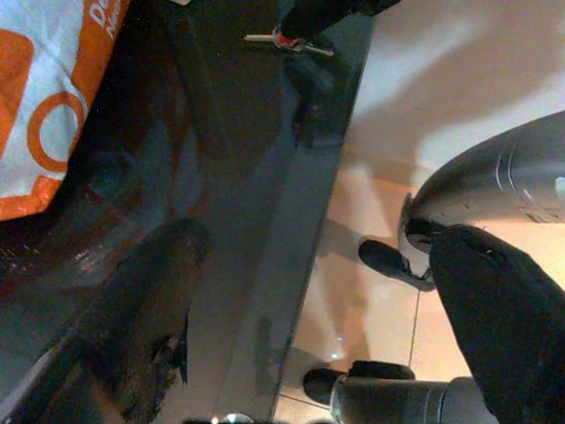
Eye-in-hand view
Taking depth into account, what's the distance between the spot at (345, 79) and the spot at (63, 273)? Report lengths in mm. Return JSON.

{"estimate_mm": 281}

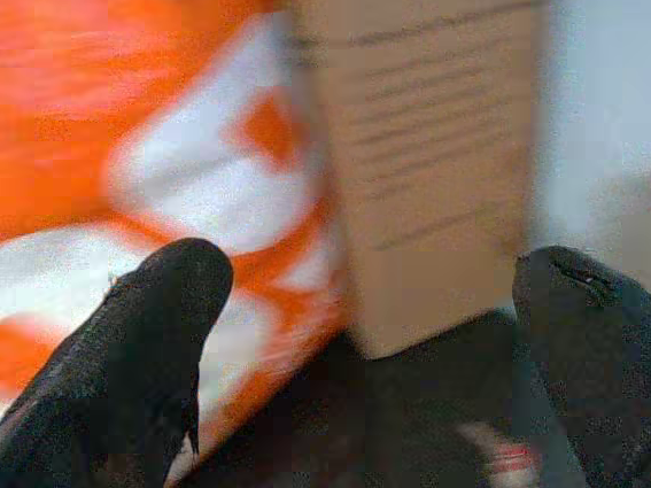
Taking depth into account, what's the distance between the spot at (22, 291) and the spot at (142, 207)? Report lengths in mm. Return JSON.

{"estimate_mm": 95}

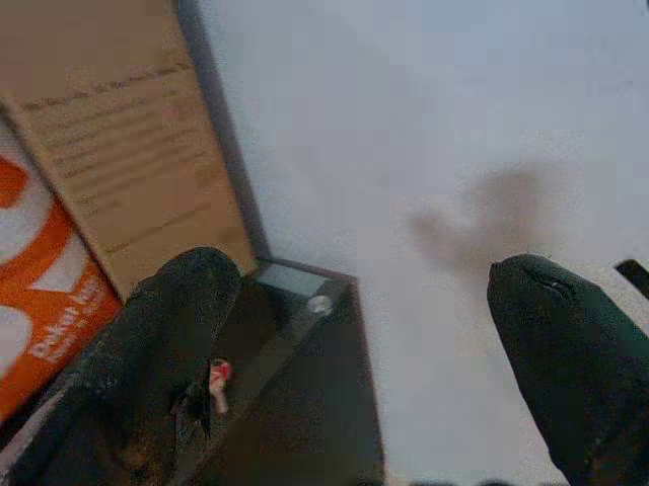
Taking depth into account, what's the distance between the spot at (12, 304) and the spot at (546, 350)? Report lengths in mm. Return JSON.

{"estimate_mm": 476}

